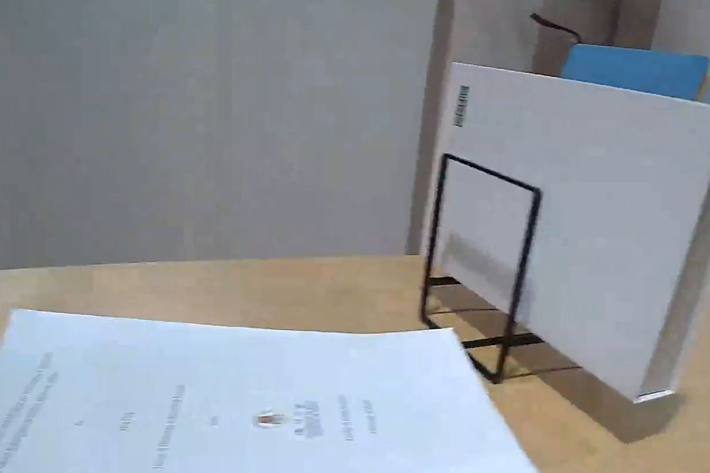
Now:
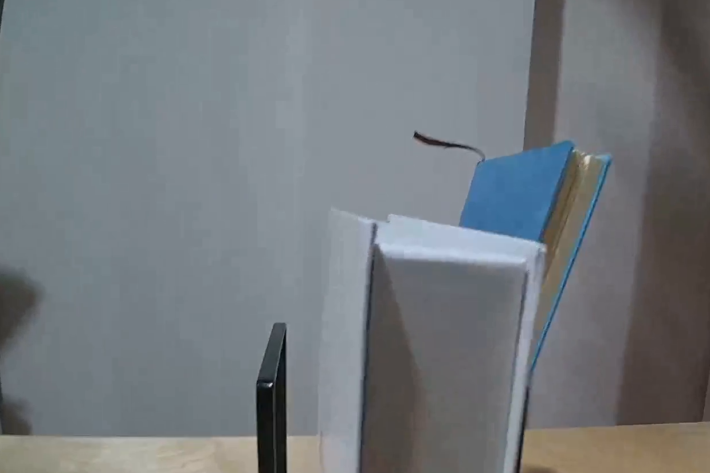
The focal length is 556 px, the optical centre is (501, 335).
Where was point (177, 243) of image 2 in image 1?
[68, 81]
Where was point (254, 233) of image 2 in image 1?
[152, 71]
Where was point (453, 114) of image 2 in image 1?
out of view
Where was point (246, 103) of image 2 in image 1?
out of view
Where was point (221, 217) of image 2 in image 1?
[116, 52]
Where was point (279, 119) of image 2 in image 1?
out of view
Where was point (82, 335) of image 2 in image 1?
out of view
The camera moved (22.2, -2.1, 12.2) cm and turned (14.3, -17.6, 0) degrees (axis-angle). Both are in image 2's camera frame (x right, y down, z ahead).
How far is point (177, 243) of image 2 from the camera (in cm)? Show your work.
Match in image 1: (68, 81)
Lens distortion: too large to triangulate
Depth ~ 131.0 cm
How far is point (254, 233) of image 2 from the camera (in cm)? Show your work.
Match in image 1: (152, 71)
Lens distortion: too large to triangulate
Depth ~ 135.9 cm
